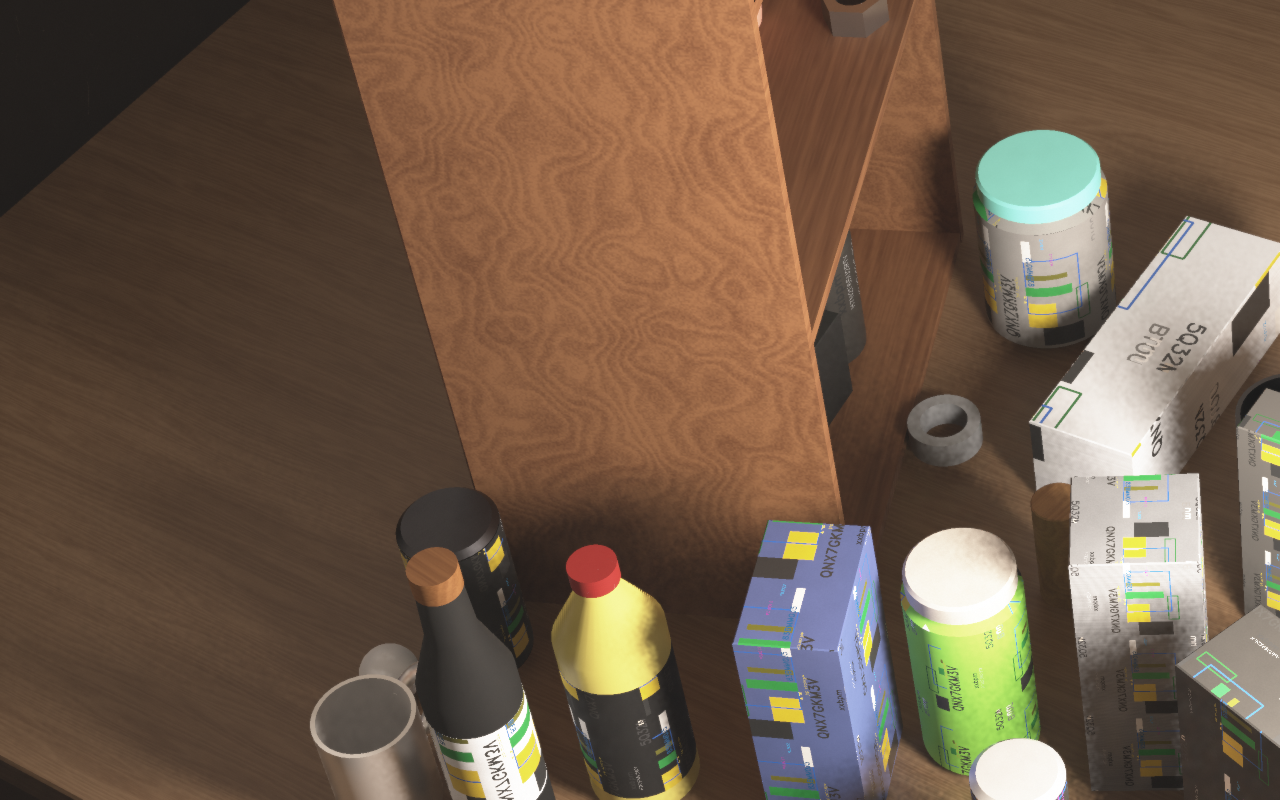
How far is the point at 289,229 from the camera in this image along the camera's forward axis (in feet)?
7.67

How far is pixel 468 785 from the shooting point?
5.970ft

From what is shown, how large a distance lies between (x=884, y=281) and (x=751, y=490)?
0.33 m

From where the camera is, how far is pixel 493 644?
177.4 centimetres

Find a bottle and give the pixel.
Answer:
(623, 684)

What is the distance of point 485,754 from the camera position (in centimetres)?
179.8

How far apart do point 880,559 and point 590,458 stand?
218mm

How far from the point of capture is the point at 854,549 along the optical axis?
175.4 cm

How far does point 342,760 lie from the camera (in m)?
1.84

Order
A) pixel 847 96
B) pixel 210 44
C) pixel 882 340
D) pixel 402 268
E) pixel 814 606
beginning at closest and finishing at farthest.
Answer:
pixel 814 606
pixel 847 96
pixel 882 340
pixel 402 268
pixel 210 44

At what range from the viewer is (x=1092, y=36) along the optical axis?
2.34m

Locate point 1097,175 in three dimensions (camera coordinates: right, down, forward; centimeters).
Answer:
(30.3, -14.9, 203.3)

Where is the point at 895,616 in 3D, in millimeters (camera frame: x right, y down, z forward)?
(163, 138, 1955)

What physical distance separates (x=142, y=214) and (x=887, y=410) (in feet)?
2.13

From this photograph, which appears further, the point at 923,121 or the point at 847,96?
the point at 923,121

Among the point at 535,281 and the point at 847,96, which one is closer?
the point at 535,281

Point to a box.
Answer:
(1163,359)

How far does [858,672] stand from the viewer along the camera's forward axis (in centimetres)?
175.5

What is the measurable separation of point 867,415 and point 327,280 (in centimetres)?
45.1
